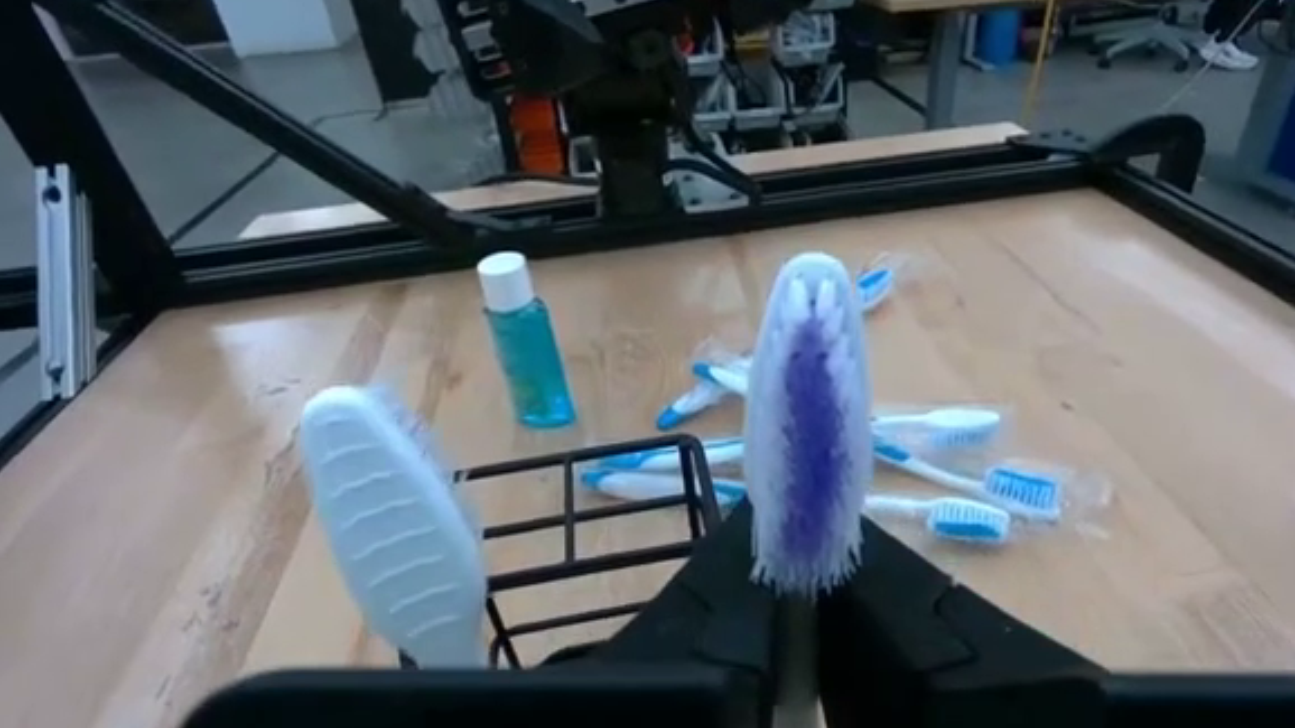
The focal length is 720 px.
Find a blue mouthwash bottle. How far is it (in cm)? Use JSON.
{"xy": [520, 325], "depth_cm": 33.4}
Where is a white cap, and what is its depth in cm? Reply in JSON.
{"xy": [505, 281], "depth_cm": 32.4}
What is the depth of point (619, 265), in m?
0.514
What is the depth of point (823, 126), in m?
2.097
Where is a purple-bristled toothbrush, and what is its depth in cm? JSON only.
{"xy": [809, 390], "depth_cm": 6.9}
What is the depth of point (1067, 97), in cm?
330.1
